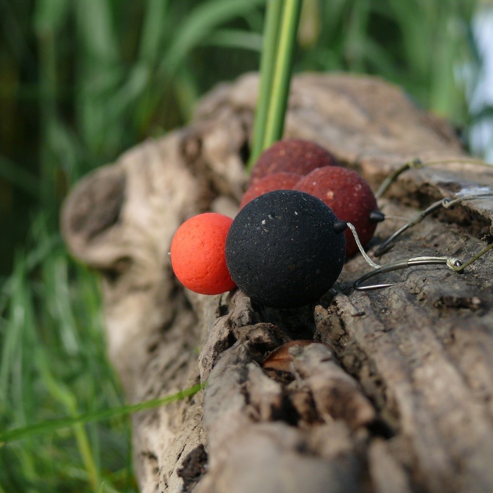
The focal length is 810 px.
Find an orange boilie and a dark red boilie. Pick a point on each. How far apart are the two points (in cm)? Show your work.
Orange boilie: pixel (202, 253), depth ~ 14.9 cm
Dark red boilie: pixel (344, 199), depth ~ 15.9 cm
Gap across the image ~ 2.8 cm
Depth gap = 15.9 - 14.9 = 1.0 cm
Total distance = sqrt(gap across the image**2 + depth gap**2) = sqrt(2.8**2 + 1.0**2) = 3.0 cm
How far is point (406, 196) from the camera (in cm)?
18.6
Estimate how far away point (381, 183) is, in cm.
20.0
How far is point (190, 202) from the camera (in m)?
0.211
